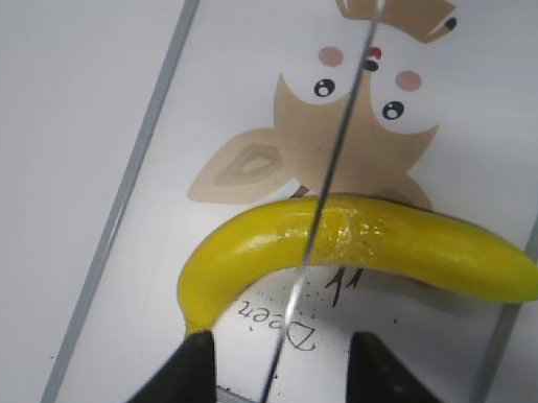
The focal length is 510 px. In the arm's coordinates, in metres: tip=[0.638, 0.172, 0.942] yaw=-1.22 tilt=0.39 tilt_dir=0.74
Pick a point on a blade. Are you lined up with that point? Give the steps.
Blade: pixel (297, 287)
Spot straight below the gripper: (322, 287)
Offset right in the image ≈ -0.014 m
Offset up in the image ≈ 0.000 m
Image right, in the arm's axes = (cos(yaw), sin(yaw)) = (cos(-1.22), sin(-1.22)) = (0.344, -0.939)
Image up, in the arm's axes = (-sin(yaw), cos(yaw)) = (0.939, 0.344)
Move = offset right × image right + offset up × image up = -0.014 × (0.344, -0.939) + 0.000 × (0.939, 0.344) = (-0.005, 0.013) m
Target = tip + move = (0.638, 0.172) + (-0.005, 0.013) = (0.633, 0.185) m
Length of the move = √((-0.005)² + 0.013²) = 0.014 m
Lined up (within 0.02 m)? 0.014 < 0.02, so yes
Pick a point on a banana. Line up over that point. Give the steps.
Banana: pixel (452, 255)
Spot straight below the gripper: (322, 287)
Offset right in the image ≈ 0.064 m
Offset up in the image ≈ 0.021 m
Image right, in the arm's axes = (cos(yaw), sin(yaw)) = (cos(-1.22), sin(-1.22)) = (0.344, -0.939)
Image up, in the arm's axes = (-sin(yaw), cos(yaw)) = (0.939, 0.344)
Move = offset right × image right + offset up × image up = 0.064 × (0.344, -0.939) + 0.021 × (0.939, 0.344) = (0.042, -0.053) m
Target = tip + move = (0.638, 0.172) + (0.042, -0.053) = (0.680, 0.119) m
Length of the move = √(0.042² + (-0.053)²) = 0.068 m
Lined up to begin with (within 0.02 m)? 0.068 ≥ 0.02, so no
